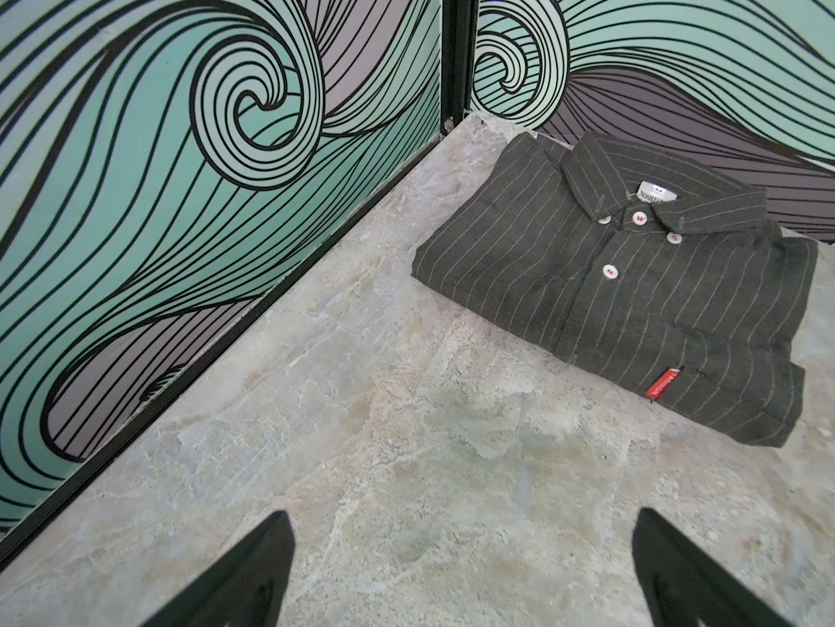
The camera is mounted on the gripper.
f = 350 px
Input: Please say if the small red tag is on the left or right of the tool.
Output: right
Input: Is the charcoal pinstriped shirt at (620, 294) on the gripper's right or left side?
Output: right
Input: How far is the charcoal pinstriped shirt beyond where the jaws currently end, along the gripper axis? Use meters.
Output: 0.17 m
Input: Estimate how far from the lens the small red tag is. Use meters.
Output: 0.23 m
